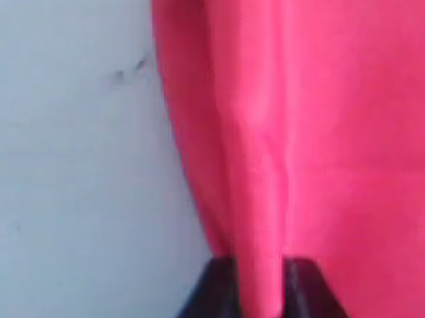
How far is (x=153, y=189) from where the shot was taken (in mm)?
128

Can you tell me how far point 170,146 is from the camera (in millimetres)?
130

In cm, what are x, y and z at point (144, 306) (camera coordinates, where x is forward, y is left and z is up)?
(12.4, 1.1, -2.5)

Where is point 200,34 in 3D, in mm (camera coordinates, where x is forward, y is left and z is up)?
(130, 2, 23)

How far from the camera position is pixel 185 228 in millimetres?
127

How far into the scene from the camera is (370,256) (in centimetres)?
12.5

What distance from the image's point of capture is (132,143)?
13.0cm

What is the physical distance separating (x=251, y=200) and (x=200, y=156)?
0.013 metres

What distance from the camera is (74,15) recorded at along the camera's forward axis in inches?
5.34

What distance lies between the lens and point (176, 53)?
0.131 metres

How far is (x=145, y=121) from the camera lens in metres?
0.131

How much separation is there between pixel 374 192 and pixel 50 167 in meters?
0.058

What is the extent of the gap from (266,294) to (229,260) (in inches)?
0.55

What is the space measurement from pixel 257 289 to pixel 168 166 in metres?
0.034

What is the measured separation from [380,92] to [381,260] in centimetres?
3.0

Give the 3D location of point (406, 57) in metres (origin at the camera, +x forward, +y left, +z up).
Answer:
(0.130, -0.036, 0.019)

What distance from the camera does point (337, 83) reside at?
13.0cm
